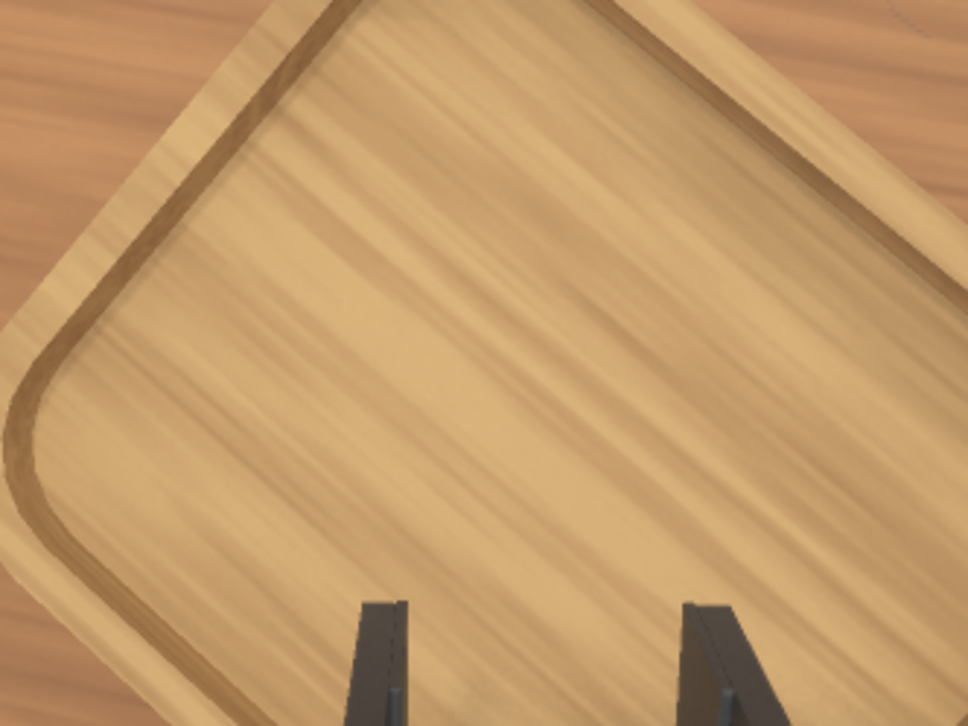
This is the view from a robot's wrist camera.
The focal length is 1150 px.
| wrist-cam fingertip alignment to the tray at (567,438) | right: 1.0 cm, then up: 0.4 cm |
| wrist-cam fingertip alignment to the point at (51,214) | left: 7.9 cm, then up: 3.7 cm |
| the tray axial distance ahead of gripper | 7.2 cm |
